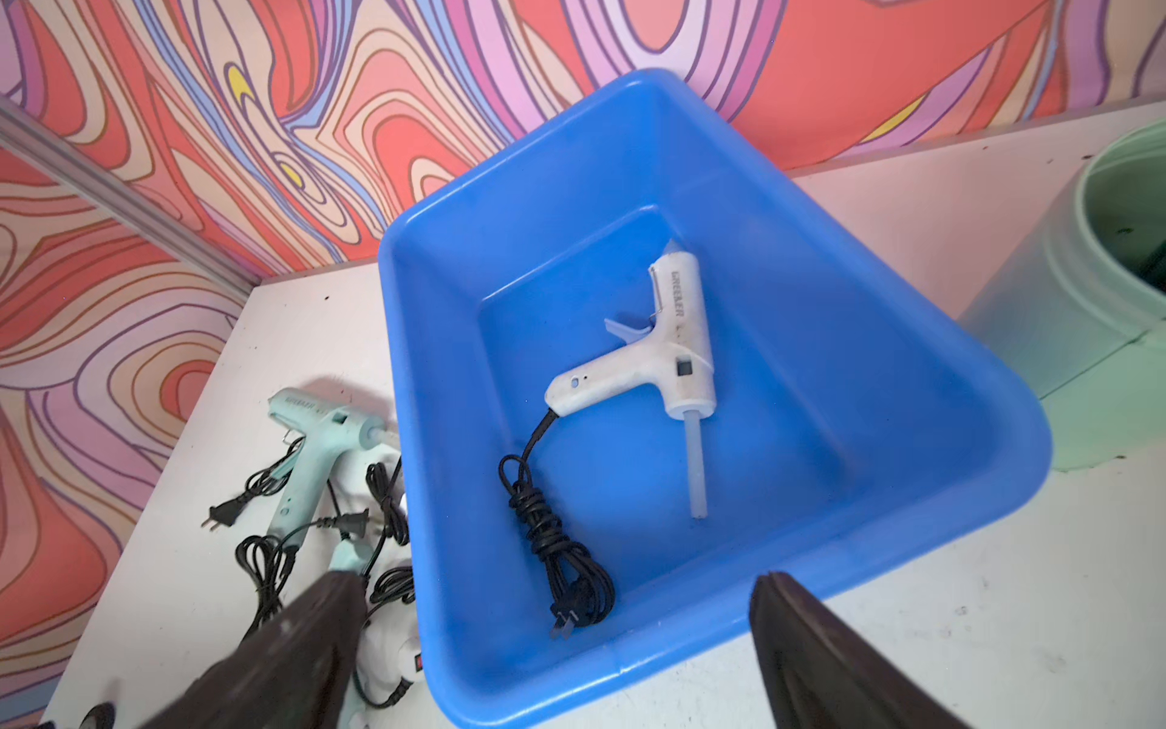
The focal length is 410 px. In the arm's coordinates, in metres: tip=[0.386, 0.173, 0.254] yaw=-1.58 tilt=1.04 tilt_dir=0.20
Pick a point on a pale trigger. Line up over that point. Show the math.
Pale trigger: at (630, 332)
Spot straight below the gripper: (648, 612)
Offset right in the image ≈ -0.011 m
Offset up in the image ≈ 0.213 m
Image right, in the arm's axes = (cos(yaw), sin(yaw)) = (cos(-1.58), sin(-1.58)) = (-0.009, -1.000)
Image up, in the arm's axes = (-sin(yaw), cos(yaw)) = (1.000, -0.009)
Move = offset right * image right + offset up * image up = -0.011 * (-0.009, -1.000) + 0.213 * (1.000, -0.009) = (0.213, 0.009) m
Goal = tip + move = (0.386, 0.173) + (0.213, 0.009) = (0.599, 0.182) m
Length of the move = sqrt(0.213^2 + 0.009^2) = 0.213 m
Already lined up (within 0.02 m)? 0.213 >= 0.02, so no
